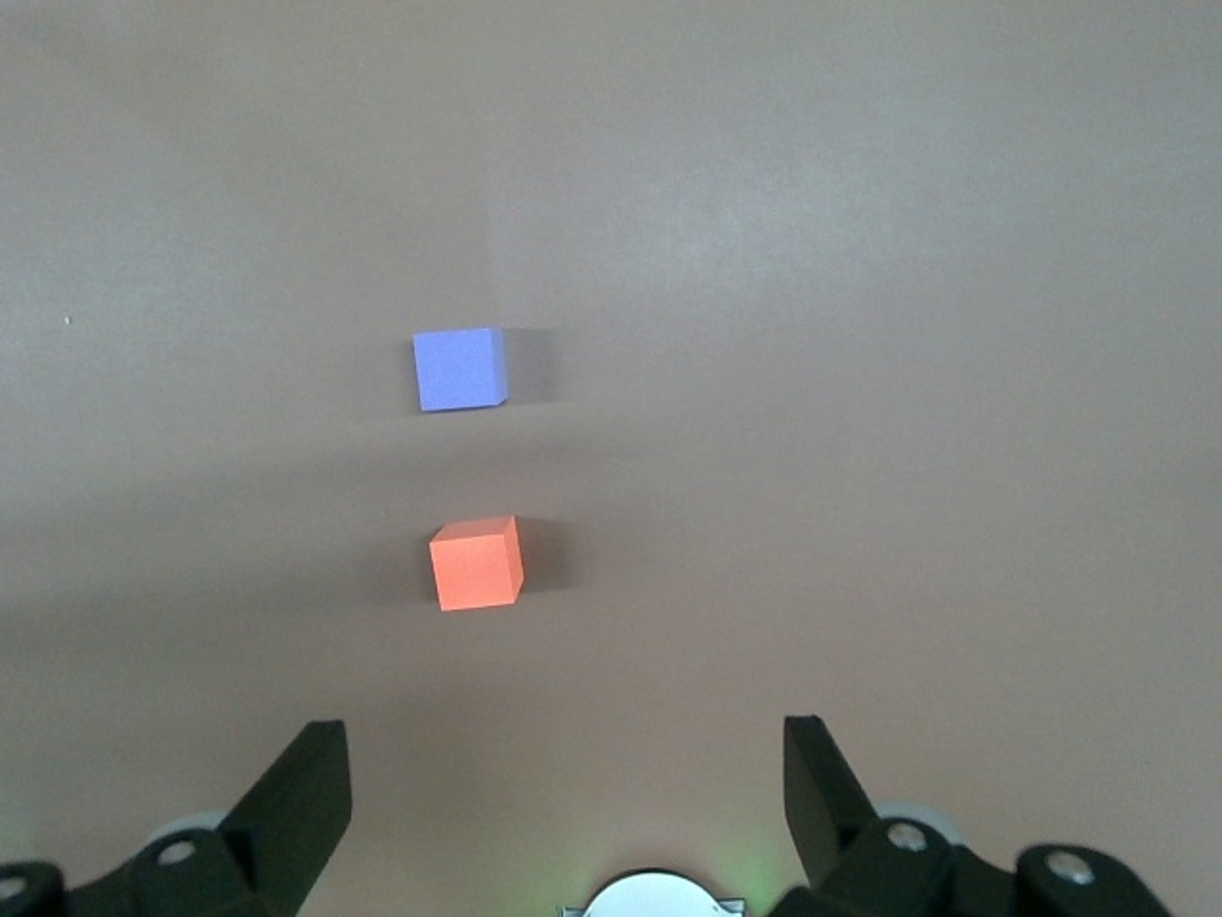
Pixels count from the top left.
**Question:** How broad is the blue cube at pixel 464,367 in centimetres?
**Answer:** Roughly 6.8 cm.

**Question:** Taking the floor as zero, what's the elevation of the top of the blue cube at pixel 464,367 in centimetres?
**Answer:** Roughly 6.1 cm.

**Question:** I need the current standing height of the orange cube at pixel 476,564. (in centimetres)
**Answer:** Roughly 5.8 cm.

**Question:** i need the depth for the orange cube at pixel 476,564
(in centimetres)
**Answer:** Roughly 60.6 cm.

